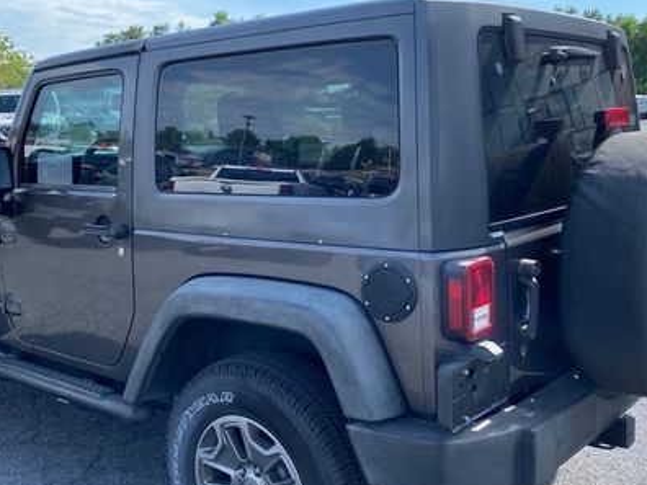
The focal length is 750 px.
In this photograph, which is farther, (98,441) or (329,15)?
(98,441)

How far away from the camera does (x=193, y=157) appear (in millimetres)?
2866

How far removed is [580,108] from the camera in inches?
118

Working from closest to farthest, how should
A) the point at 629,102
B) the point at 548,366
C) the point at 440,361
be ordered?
1. the point at 440,361
2. the point at 548,366
3. the point at 629,102

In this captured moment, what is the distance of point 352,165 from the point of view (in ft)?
7.95

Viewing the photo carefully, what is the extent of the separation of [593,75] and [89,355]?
8.13 feet

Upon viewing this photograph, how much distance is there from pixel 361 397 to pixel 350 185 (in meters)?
0.67

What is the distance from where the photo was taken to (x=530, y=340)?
2.53 metres

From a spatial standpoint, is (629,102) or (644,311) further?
(629,102)

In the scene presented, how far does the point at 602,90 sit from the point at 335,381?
69.6 inches

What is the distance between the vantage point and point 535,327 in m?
2.50

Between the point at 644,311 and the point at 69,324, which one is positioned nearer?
the point at 644,311

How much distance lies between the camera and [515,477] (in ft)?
7.48

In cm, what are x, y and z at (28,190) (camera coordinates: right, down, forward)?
(-139, -25, 346)

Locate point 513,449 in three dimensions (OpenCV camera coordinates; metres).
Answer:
(0.57, 0.62, 2.27)

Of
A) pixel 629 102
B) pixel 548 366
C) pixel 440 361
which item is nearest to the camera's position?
pixel 440 361

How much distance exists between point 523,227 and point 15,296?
8.13ft

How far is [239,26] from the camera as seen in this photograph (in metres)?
2.71

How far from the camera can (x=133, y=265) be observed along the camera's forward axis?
9.85 ft

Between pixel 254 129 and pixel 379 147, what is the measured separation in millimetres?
564

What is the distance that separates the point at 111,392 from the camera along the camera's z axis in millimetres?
3155

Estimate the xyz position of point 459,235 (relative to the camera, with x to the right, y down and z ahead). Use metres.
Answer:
(0.40, -0.02, 2.25)

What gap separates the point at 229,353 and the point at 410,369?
3.13ft
